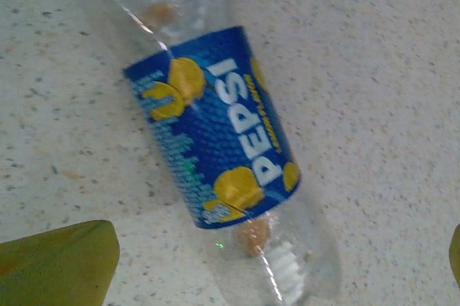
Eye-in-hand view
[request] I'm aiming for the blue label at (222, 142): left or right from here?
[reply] left
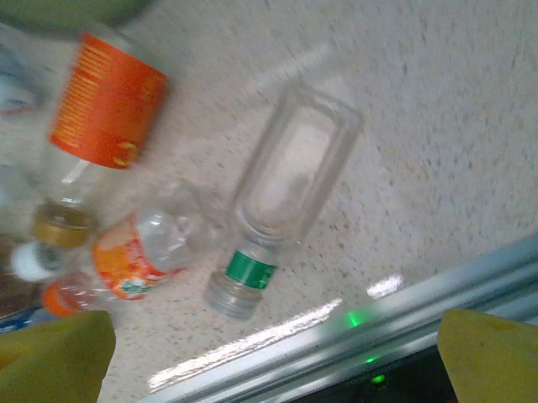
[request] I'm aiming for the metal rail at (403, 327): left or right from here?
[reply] right
